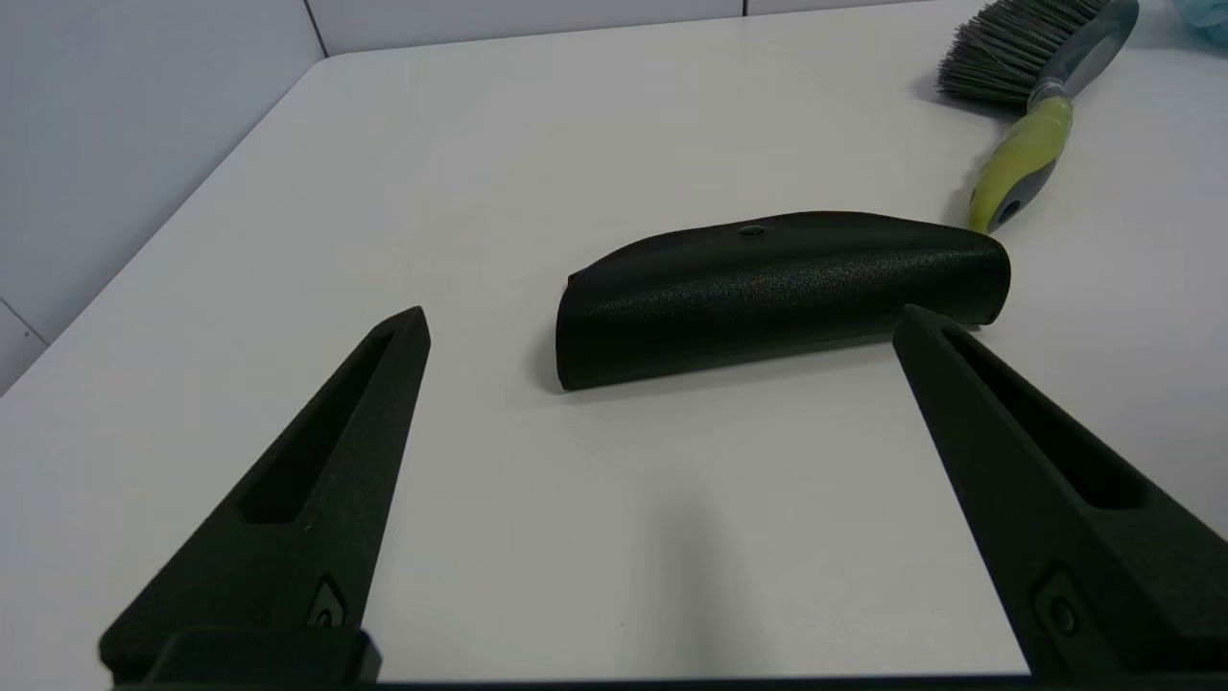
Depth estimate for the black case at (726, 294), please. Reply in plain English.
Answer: The distance from the camera to the black case at (726, 294) is 0.23 m.
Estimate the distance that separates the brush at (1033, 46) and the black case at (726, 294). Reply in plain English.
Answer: The brush at (1033, 46) and the black case at (726, 294) are 0.30 m apart.
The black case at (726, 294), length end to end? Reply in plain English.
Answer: Physically, the black case at (726, 294) is about 0.17 m in length.
